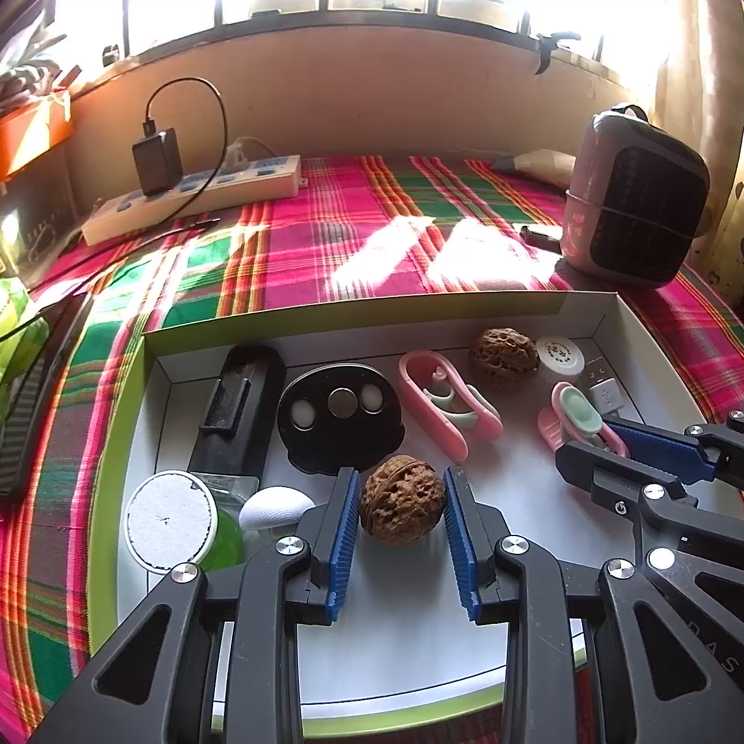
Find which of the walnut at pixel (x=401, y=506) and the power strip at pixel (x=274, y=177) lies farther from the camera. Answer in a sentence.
Comparing the power strip at pixel (x=274, y=177) and the walnut at pixel (x=401, y=506), the more distant object is the power strip.

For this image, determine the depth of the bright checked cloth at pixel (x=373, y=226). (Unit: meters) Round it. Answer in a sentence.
The estimated depth of the bright checked cloth at pixel (x=373, y=226) from the camera is 0.26m.

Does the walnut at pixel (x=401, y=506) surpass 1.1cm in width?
yes

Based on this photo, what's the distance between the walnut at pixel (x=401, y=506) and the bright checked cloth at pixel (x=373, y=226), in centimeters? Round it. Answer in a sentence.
The 3D distance between the walnut at pixel (x=401, y=506) and the bright checked cloth at pixel (x=373, y=226) comes to 22cm.

